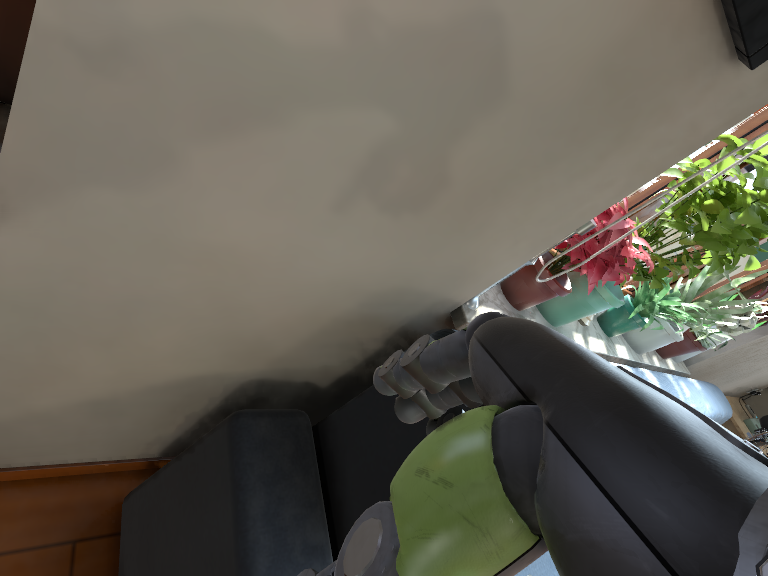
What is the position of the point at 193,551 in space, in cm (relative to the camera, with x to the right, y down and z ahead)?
(-31.6, 43.8, 71.4)

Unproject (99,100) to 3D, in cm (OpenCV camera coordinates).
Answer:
(-21.0, -13.9, 31.8)

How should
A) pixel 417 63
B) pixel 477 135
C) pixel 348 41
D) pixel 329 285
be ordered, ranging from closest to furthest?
1. pixel 348 41
2. pixel 417 63
3. pixel 477 135
4. pixel 329 285

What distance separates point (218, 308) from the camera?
0.591 metres

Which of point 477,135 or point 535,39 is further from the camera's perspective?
point 477,135

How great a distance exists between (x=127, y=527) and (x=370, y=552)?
1.142 metres

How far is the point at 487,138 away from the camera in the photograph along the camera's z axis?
1.462 feet

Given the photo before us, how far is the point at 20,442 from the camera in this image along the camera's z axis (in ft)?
2.661

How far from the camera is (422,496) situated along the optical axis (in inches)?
3.38

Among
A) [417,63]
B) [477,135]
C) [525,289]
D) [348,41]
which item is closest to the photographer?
[348,41]

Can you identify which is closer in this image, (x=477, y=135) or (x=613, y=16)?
(x=613, y=16)

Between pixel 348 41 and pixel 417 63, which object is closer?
pixel 348 41

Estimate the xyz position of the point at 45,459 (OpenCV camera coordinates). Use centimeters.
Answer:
(-72.4, 36.7, 92.0)

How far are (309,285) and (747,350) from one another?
219.6 cm

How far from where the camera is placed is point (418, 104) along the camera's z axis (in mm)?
389

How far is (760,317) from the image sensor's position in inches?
59.33

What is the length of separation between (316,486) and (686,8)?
2.578 feet

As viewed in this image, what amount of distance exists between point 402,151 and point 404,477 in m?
0.384

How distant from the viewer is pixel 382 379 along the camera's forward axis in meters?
0.188

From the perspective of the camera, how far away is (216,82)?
328mm

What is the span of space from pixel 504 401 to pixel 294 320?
598mm

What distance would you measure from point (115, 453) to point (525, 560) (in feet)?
3.848

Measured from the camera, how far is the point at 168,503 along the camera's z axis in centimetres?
82.4
